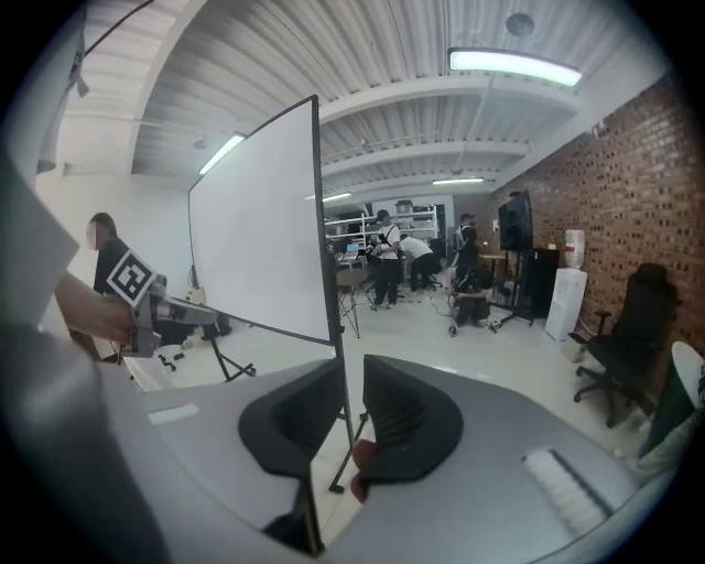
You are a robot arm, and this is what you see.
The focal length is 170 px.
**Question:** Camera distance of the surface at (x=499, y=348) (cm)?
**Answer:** About 134.6 centimetres from the camera.

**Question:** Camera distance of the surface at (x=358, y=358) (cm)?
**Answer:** About 160.0 centimetres from the camera.

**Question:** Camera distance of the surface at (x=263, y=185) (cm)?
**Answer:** About 54.2 centimetres from the camera.

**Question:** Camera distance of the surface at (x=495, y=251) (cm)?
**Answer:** About 341.5 centimetres from the camera.

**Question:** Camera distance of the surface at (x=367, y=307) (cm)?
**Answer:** About 286.6 centimetres from the camera.

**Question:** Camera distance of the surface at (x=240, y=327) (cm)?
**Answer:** About 241.5 centimetres from the camera.

